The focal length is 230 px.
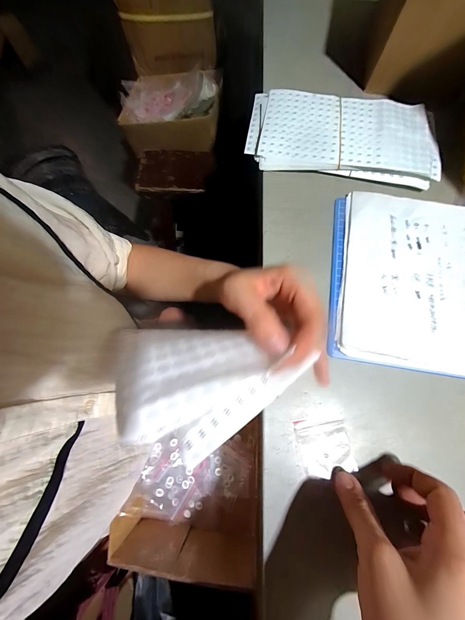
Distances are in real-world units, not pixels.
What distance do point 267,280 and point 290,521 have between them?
23.8cm

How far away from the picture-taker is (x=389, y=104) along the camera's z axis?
316 mm

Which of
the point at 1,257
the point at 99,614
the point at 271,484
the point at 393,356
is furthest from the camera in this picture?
the point at 99,614

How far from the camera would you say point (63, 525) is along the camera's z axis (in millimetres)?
180

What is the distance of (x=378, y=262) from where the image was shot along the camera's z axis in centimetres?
27.1

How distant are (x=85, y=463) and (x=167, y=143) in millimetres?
873

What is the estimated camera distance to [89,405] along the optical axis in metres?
0.231

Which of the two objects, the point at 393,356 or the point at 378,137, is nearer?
the point at 393,356

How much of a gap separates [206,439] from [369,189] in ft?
1.162

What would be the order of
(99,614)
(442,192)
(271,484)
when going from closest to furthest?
(271,484)
(442,192)
(99,614)

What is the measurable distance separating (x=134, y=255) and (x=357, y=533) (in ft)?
1.200

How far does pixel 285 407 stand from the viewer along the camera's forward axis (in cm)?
23.1

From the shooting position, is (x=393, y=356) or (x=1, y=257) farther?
(x=393, y=356)

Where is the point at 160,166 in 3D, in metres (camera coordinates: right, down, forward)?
(-0.213, -0.425, 0.673)

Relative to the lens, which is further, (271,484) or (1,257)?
(271,484)

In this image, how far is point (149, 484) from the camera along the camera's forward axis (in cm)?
32.1

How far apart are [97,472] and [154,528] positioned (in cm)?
16.9

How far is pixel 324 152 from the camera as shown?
0.304 metres

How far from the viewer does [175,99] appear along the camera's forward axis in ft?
2.460

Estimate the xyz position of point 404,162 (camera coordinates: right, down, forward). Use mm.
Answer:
(224, -192, 295)

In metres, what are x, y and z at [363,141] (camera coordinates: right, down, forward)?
(0.175, -0.224, 0.302)

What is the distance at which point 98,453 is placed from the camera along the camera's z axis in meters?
0.236

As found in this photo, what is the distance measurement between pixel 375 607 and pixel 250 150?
1.473ft
